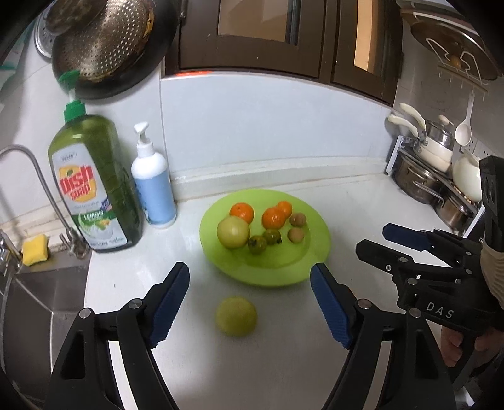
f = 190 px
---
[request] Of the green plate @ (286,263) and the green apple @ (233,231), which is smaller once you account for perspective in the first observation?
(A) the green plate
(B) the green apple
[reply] B
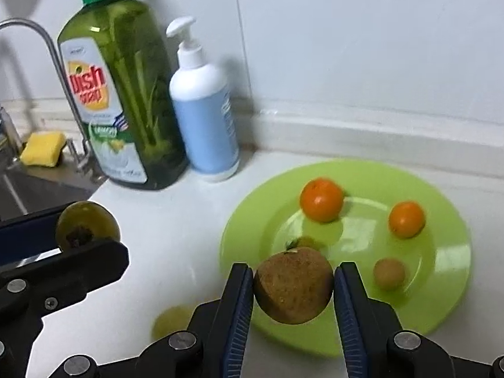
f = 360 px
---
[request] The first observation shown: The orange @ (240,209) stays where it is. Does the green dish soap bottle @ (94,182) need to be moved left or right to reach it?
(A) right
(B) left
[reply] A
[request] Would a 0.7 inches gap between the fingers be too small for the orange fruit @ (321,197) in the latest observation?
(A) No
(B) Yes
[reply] B
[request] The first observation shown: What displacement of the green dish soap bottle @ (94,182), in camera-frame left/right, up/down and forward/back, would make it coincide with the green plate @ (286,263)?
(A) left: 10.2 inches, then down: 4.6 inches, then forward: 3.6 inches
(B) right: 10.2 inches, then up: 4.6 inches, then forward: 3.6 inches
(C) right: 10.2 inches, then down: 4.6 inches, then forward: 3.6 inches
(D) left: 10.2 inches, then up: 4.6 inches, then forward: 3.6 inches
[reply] C
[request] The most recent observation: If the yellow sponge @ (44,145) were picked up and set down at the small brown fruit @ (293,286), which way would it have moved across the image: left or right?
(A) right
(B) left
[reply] A
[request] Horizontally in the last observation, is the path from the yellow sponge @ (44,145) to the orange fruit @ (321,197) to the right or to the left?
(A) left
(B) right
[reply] B
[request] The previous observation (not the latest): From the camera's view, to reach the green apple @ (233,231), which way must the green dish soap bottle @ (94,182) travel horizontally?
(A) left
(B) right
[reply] B
